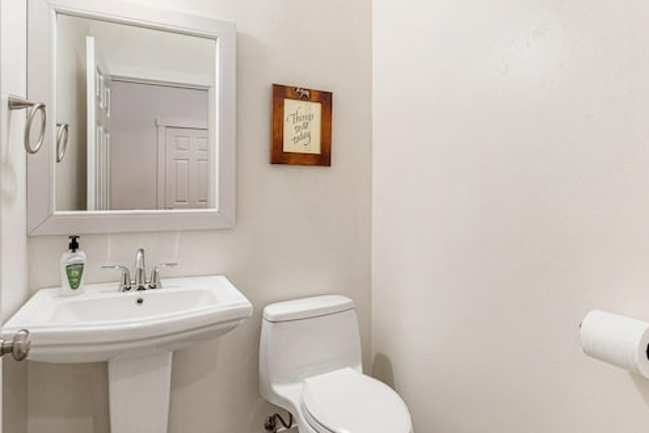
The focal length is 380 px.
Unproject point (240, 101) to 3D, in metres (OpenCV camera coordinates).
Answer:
(-0.36, -0.49, 1.59)

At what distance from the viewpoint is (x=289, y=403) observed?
144 cm

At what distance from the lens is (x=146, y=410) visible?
1.26m

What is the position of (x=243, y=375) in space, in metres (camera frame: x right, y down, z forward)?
(-0.35, 0.68, 1.64)

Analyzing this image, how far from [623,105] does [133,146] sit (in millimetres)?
1545

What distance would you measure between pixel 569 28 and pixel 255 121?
1.13 metres

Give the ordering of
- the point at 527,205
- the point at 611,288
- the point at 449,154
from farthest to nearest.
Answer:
the point at 449,154, the point at 527,205, the point at 611,288

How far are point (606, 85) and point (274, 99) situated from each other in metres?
1.16

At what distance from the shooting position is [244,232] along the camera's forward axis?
1617mm

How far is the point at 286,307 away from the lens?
5.20 feet

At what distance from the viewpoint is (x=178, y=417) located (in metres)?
1.51

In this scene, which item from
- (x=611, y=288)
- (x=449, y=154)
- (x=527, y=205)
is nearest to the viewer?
(x=611, y=288)

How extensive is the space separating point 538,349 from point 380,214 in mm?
866

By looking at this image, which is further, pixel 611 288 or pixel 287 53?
pixel 287 53

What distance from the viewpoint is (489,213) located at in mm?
1301

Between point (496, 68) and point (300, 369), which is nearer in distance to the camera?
point (496, 68)

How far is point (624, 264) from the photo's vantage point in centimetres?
96

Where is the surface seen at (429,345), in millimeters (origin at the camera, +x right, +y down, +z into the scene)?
(418, 518, 1575)

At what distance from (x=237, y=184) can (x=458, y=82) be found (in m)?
0.95

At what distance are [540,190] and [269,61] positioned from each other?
1.17 m

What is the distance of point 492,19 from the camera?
1.27 metres

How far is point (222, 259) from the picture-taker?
1577 mm

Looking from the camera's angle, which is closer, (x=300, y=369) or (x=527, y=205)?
(x=527, y=205)
